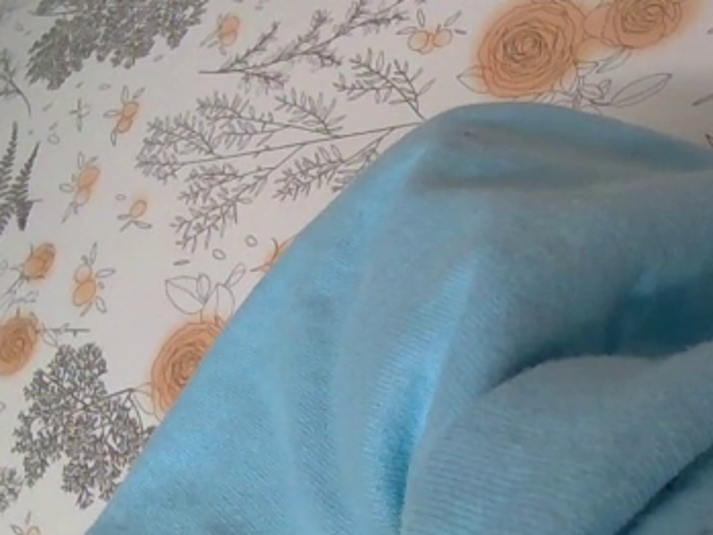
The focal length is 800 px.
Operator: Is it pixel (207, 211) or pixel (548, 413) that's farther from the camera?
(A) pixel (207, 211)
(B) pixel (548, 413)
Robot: A
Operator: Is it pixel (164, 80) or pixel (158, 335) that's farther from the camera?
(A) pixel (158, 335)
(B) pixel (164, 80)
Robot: B
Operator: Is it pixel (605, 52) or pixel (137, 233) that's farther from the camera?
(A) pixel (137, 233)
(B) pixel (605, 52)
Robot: A
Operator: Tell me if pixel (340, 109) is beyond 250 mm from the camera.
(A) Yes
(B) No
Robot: A
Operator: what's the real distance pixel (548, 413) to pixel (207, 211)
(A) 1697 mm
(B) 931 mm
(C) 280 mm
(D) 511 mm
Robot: C
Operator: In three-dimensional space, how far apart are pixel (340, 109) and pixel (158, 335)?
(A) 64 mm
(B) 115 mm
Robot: B
